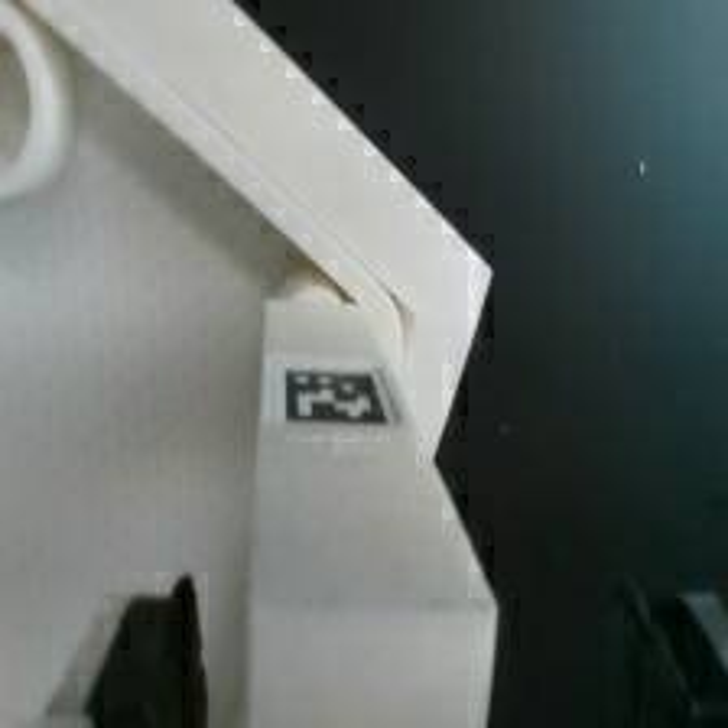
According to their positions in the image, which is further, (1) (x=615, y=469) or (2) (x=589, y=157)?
(1) (x=615, y=469)

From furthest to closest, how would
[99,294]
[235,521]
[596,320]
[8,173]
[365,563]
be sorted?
[596,320] → [235,521] → [99,294] → [8,173] → [365,563]

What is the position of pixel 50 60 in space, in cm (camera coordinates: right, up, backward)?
(-9.1, 4.8, -14.7)

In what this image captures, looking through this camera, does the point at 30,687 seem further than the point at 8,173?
Yes

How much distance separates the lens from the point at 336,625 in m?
0.063

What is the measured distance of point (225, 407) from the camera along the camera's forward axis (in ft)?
0.618

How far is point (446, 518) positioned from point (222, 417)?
127 mm

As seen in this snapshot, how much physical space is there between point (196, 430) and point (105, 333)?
0.116ft

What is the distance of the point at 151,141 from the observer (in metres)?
0.172

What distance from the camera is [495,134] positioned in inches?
7.86

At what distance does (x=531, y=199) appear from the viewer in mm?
206

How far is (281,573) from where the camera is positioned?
6.6 centimetres

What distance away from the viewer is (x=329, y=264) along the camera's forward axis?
164 mm

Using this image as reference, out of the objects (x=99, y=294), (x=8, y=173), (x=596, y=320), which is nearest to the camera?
(x=8, y=173)

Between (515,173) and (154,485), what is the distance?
15.2 cm

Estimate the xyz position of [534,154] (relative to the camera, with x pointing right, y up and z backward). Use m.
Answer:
(0.066, 0.045, -0.204)

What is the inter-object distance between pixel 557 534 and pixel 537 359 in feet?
0.157

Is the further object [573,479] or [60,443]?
[573,479]

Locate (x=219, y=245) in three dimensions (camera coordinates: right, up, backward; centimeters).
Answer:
(-5.3, 2.2, -18.1)

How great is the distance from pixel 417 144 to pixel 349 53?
0.103 feet

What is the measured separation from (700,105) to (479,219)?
101mm

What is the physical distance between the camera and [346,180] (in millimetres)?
161

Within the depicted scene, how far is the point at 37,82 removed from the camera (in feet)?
0.472
